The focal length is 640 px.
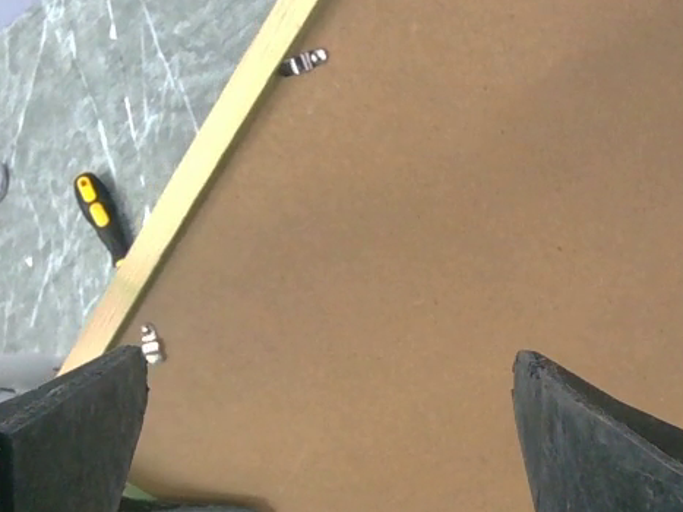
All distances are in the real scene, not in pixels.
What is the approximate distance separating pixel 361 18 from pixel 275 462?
9.42 inches

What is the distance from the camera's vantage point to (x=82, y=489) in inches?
4.44

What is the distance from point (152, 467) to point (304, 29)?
0.250 meters

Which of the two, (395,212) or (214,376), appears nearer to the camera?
(395,212)

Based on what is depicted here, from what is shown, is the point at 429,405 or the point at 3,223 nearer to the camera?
the point at 429,405

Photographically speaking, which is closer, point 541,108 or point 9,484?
point 9,484

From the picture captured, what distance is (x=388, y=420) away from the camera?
1.143 feet

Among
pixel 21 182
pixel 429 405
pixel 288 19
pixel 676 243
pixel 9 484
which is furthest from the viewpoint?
pixel 21 182

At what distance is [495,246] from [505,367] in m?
0.068

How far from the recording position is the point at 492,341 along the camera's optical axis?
0.334 m

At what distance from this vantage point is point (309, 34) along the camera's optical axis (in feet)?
0.974

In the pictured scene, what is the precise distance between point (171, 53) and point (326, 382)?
1.257 feet

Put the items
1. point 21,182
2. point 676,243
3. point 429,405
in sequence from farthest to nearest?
point 21,182, point 429,405, point 676,243

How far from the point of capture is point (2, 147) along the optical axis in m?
0.713

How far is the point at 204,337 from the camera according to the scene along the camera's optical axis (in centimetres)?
33.9

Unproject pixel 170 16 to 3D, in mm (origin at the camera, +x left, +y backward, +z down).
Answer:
(158, -594, -220)

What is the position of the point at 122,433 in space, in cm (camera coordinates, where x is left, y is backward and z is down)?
(4.6, -13.3, 3.8)

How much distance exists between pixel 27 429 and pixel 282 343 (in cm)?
24.6

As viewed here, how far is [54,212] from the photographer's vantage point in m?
0.660

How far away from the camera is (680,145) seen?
305 mm

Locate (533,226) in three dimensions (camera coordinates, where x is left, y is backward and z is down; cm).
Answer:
(-9.6, -31.8, -1.5)

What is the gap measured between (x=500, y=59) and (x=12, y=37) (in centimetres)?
62.4

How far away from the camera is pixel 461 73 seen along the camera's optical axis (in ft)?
0.984
